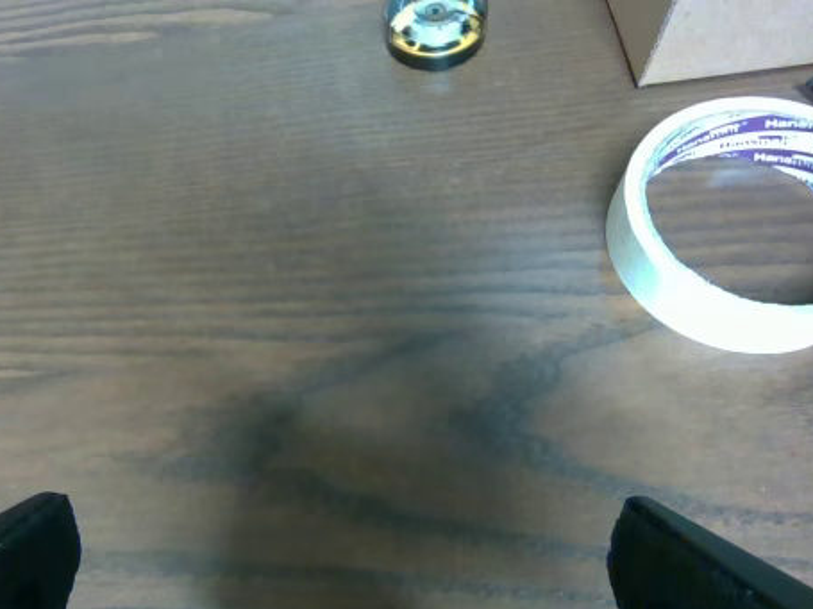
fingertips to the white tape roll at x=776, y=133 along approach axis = 5.8 in
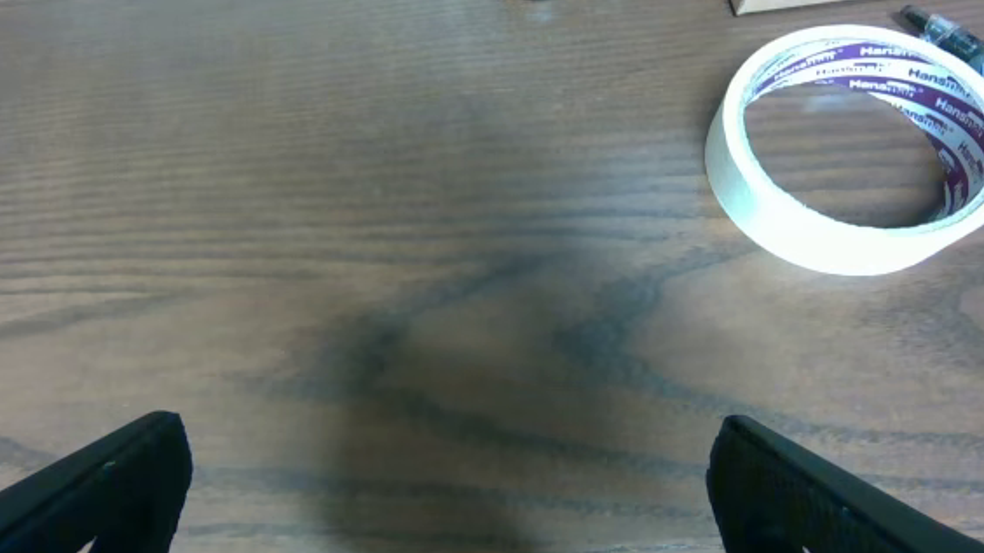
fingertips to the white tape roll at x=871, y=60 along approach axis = 5.8 in
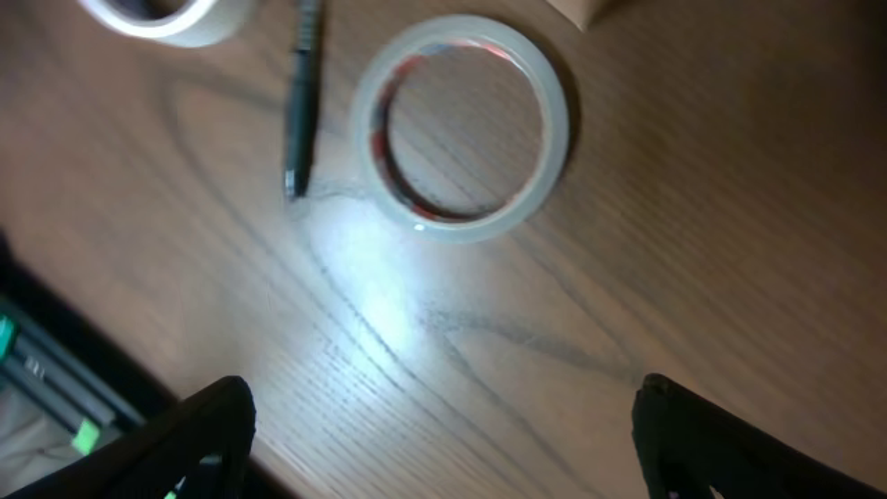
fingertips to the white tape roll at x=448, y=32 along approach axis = 5.5 in
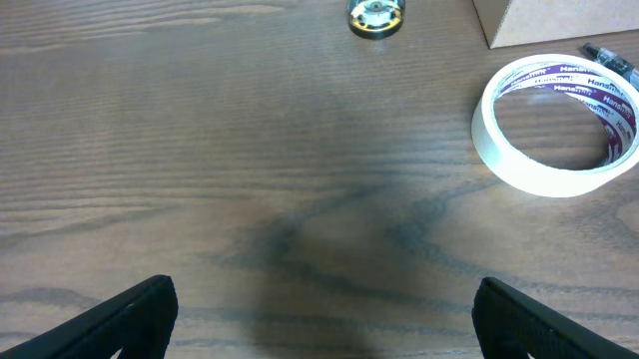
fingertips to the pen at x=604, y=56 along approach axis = 6.5 in
